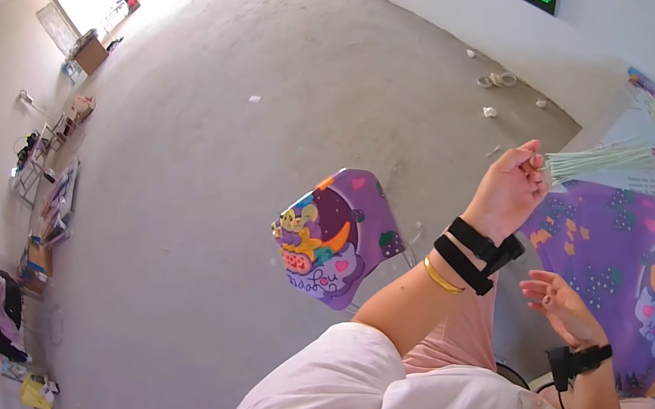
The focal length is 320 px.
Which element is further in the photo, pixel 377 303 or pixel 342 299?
pixel 342 299

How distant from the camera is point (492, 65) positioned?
1413 mm

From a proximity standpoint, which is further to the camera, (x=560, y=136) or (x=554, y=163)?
(x=560, y=136)

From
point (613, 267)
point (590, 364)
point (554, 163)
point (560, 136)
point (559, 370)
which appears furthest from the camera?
point (560, 136)

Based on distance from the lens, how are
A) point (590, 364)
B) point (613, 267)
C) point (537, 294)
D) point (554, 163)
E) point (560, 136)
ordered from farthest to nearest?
point (560, 136) > point (554, 163) > point (613, 267) > point (537, 294) > point (590, 364)

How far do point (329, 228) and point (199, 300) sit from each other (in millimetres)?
967

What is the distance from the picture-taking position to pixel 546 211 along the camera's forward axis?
622 mm

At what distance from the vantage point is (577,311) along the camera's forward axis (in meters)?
0.325

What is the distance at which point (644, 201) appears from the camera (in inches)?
19.81

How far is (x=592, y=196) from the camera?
571 mm

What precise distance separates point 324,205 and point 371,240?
169 mm

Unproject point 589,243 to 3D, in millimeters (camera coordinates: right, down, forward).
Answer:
(603, 114, 544)

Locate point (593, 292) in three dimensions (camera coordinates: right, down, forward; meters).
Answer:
(0.582, 0.224, 0.499)

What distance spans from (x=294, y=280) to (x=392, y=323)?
0.462 metres

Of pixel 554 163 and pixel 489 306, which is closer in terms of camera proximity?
pixel 489 306

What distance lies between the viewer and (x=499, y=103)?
50.20 inches

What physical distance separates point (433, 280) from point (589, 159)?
649mm

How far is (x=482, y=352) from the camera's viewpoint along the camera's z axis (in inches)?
18.89

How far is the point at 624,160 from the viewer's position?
0.564m

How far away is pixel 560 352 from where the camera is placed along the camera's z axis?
339 millimetres

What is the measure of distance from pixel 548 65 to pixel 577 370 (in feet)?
4.394

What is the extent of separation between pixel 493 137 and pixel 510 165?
3.590ft

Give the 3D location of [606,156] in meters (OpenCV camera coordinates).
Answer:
(0.745, -0.106, 0.591)
